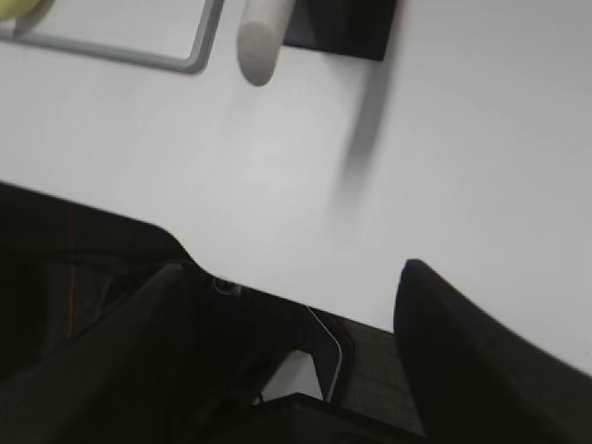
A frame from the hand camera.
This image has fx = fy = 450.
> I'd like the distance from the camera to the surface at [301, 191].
Looking through the camera, the surface at [301, 191] is about 32.2 centimetres away.
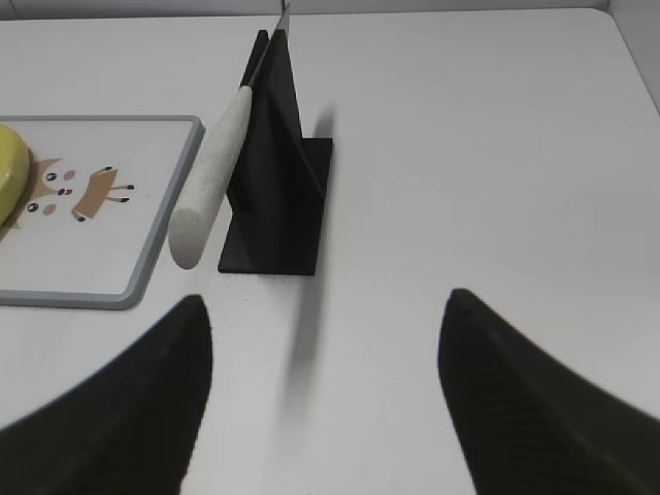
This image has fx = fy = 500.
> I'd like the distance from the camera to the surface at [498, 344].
Looking through the camera, the surface at [498, 344] is about 9.2 centimetres away.
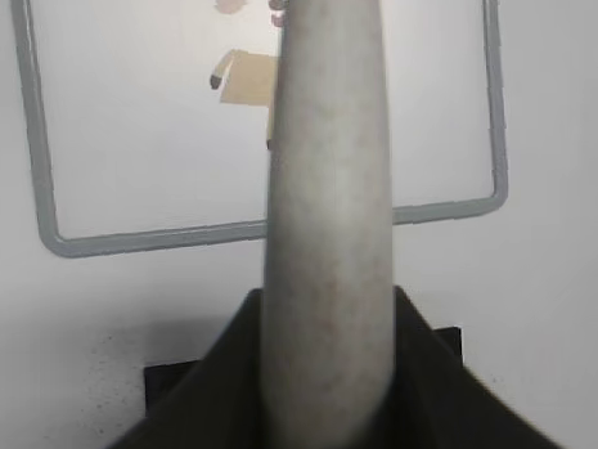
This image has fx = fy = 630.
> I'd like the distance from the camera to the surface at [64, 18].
Looking through the camera, the surface at [64, 18] is about 27.4 centimetres away.
